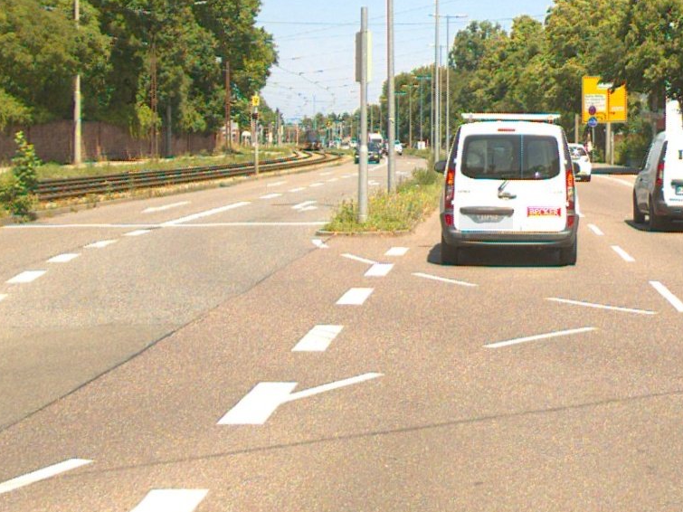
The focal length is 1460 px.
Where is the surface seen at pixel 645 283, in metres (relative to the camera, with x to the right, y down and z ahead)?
(3.30, 0.31, 15.73)

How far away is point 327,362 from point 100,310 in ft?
13.0

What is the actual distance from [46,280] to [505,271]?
5178 millimetres

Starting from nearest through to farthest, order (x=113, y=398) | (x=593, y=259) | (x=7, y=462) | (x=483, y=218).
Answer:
(x=7, y=462)
(x=113, y=398)
(x=483, y=218)
(x=593, y=259)

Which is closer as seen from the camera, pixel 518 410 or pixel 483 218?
pixel 518 410

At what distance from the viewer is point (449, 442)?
7.51 m

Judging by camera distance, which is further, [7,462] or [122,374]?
[122,374]

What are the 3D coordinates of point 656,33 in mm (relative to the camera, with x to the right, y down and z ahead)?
(16588, -11212, 75715)

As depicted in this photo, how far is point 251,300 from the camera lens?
14294mm

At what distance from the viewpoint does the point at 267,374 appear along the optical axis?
9.85m

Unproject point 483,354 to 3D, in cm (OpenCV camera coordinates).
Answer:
(103, 68, 1064)

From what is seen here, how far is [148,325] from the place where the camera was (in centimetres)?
1267

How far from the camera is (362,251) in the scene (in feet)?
67.1

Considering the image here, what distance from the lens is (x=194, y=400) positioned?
8.92m

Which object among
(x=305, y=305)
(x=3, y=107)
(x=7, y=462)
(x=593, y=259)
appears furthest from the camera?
(x=3, y=107)

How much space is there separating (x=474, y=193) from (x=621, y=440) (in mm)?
10382

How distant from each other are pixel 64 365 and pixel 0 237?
15.0m

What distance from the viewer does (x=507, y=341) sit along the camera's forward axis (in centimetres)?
1146

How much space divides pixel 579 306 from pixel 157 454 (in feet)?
23.6

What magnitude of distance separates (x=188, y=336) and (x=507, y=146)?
8.57m

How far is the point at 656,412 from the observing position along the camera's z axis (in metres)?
8.27

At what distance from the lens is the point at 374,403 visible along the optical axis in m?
8.68

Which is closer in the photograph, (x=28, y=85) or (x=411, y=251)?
(x=411, y=251)
